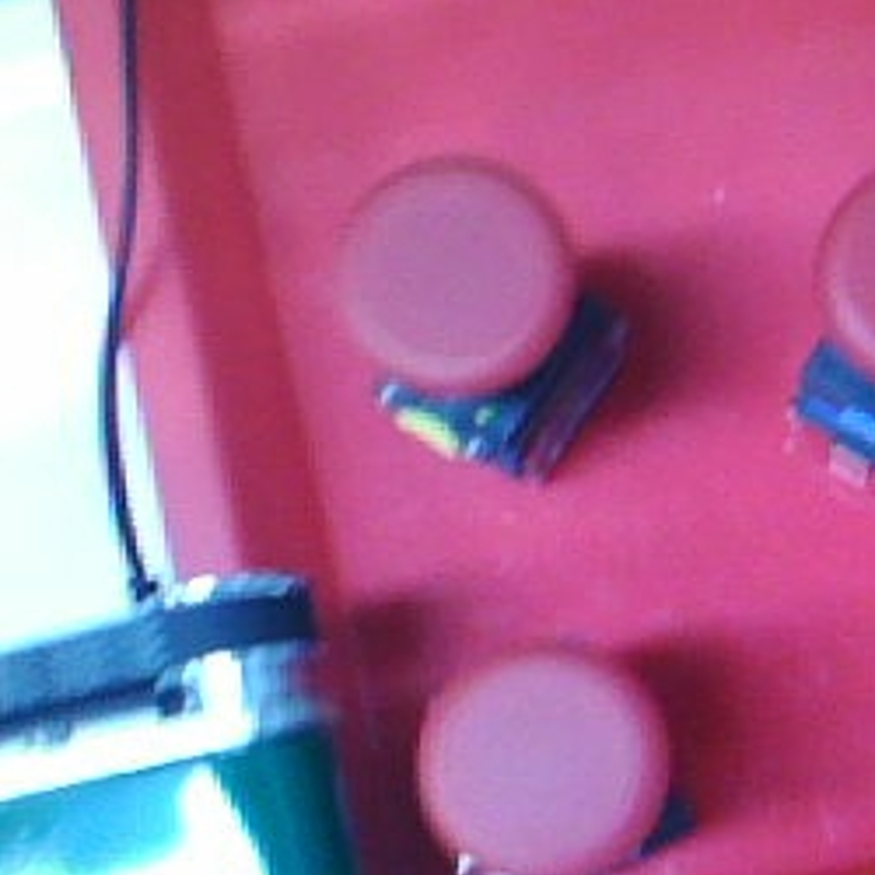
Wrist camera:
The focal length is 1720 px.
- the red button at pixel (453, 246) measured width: 3.7 centimeters
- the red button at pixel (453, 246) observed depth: 26.8 centimeters
